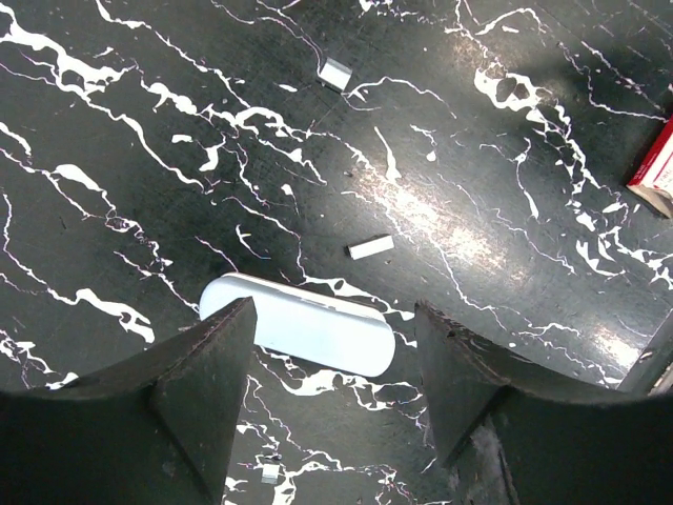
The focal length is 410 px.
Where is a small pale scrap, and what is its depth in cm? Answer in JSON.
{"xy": [374, 246], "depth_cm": 24.8}
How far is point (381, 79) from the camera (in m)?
0.246
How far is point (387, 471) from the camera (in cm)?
26.9
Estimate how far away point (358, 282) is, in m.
0.256
